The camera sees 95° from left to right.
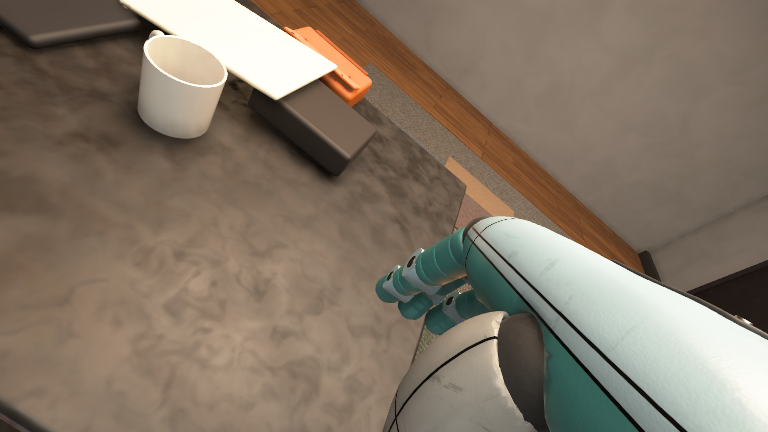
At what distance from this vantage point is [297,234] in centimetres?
46.9

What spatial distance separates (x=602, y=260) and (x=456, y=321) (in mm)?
148

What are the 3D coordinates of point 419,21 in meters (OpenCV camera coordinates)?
(0.336, -1.842, 3.333)

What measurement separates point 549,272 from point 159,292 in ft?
1.191

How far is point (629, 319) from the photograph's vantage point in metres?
0.065

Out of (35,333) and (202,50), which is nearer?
(35,333)

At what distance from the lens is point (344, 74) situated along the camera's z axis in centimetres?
69.3

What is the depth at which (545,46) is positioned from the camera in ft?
10.210

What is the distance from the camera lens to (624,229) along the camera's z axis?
12.400 feet

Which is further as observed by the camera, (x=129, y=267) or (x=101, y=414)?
(x=129, y=267)

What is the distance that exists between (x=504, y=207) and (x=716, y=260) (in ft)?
7.290

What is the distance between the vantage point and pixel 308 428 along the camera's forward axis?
1.125 ft

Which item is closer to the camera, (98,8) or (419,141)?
(98,8)

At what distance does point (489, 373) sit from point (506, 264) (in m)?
0.034

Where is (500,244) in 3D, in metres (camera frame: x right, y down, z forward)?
(0.037, 0.009, 0.112)

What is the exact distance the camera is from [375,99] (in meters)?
2.433

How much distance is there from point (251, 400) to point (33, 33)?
47.3 cm

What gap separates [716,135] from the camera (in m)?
3.056

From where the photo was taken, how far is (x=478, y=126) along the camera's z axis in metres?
3.334

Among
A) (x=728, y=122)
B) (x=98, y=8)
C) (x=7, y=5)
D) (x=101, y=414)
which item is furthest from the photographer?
(x=728, y=122)

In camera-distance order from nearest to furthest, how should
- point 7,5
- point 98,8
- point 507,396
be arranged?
point 507,396
point 7,5
point 98,8

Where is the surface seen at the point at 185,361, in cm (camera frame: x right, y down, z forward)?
(-17.9, 13.1, 31.8)

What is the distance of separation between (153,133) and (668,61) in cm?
377.5
